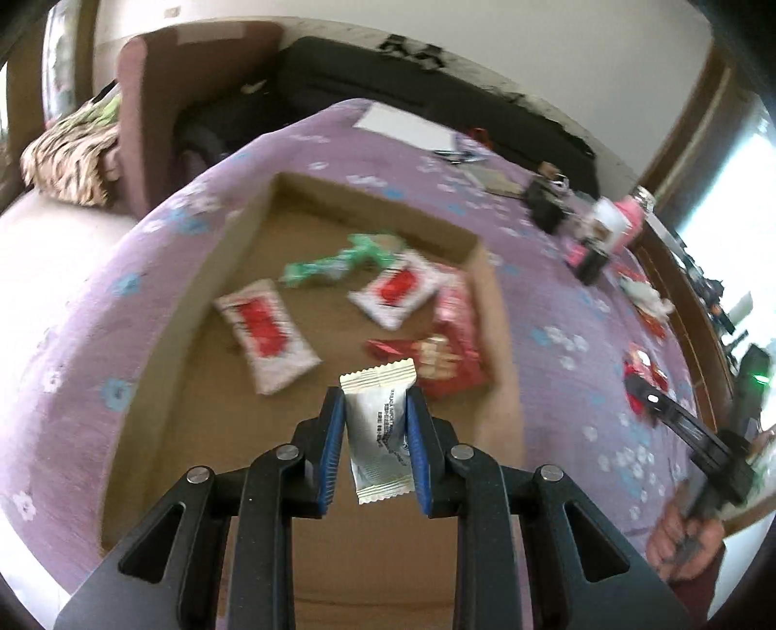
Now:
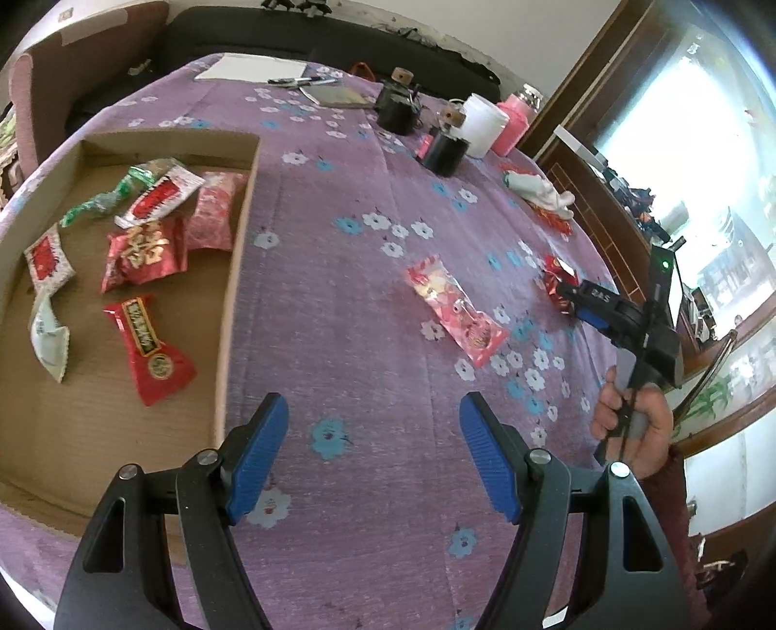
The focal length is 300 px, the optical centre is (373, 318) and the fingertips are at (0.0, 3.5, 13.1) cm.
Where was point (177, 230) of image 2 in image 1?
[460, 344]
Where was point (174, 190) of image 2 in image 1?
[419, 280]
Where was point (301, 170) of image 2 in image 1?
[498, 273]
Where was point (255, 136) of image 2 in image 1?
[473, 233]
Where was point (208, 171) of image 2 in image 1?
[434, 262]
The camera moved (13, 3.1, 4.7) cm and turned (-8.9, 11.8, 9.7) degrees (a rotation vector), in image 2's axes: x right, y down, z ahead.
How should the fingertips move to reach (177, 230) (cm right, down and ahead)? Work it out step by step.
Same point in image 1: (460, 344)
Lens distortion: too large to triangulate
Estimated depth ≈ 15.3 cm
Right of the camera ≈ -12.3 cm
Down from the camera ≈ -5.5 cm
Offset = (right, down, depth) - fingertips = (-12.3, -5.5, 15.3) - (0.0, 3.5, 13.1) = (-12.3, -9.0, 2.2) cm
Is that point where the fingertips would close? no
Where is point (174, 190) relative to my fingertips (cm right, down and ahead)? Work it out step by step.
Same point in image 1: (419, 280)
Lens distortion: too large to triangulate
Estimated depth ≈ 17.6 cm
Right of the camera ≈ -15.2 cm
Down from the camera ≈ -9.8 cm
Offset = (right, down, depth) - fingertips = (-15.2, -9.8, 17.6) - (0.0, 3.5, 13.1) = (-15.2, -13.3, 4.5) cm
Is that point where the fingertips would close? no
